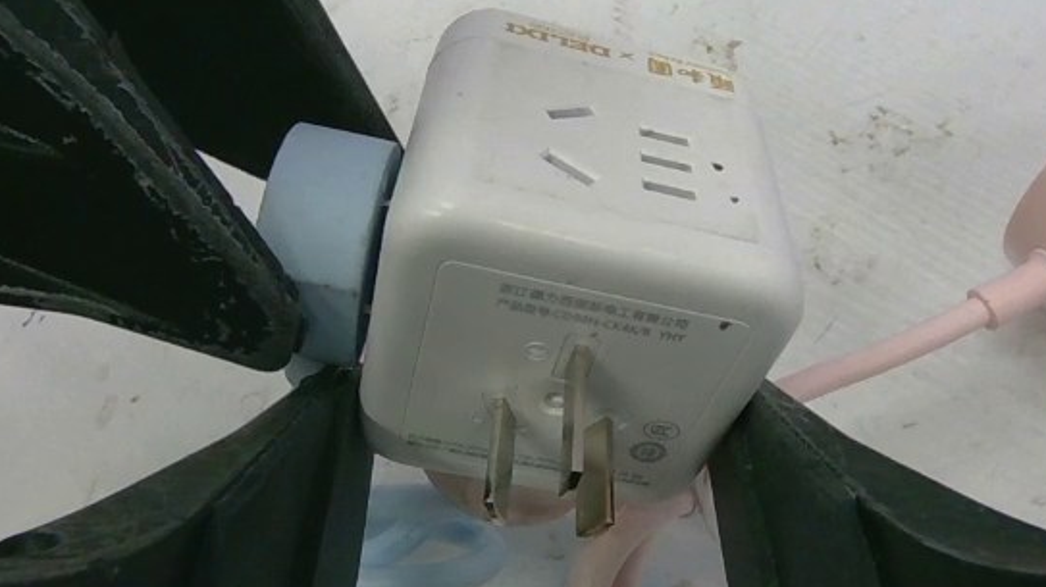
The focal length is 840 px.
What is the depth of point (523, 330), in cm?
11.2
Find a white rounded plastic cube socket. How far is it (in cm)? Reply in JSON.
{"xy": [584, 231], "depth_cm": 10.5}
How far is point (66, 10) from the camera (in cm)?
9.2
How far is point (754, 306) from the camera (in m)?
0.109
